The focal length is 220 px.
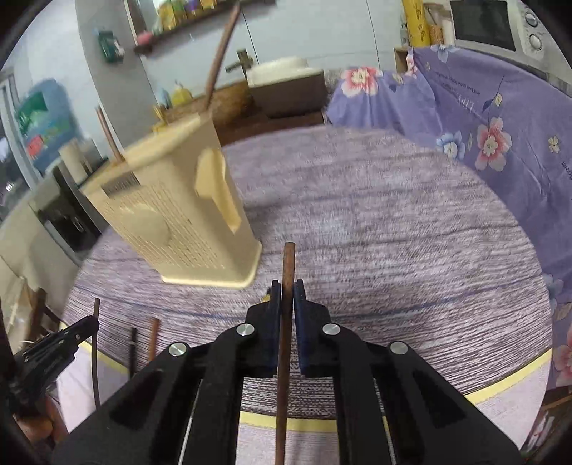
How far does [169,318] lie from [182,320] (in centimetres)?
2.1

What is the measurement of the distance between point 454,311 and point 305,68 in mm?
647

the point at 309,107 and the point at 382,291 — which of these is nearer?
the point at 382,291

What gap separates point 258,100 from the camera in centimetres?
58.3

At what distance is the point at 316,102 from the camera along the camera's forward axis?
0.58 m

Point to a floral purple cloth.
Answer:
(483, 118)

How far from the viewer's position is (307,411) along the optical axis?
12.0 centimetres

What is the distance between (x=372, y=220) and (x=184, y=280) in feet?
0.74

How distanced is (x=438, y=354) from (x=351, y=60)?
3.822 ft

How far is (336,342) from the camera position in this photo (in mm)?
71

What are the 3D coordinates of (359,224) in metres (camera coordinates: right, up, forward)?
(0.081, 0.007, 0.234)

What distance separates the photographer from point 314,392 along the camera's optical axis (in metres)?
0.13

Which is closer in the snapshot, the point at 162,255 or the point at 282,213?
the point at 162,255

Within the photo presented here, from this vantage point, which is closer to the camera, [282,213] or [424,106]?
[282,213]

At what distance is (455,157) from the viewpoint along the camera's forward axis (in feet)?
1.78

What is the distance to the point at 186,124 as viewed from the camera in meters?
0.16

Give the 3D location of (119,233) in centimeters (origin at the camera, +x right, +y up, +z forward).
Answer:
(-17.5, -0.2, 18.2)

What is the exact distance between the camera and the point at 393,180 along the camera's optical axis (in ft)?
0.89
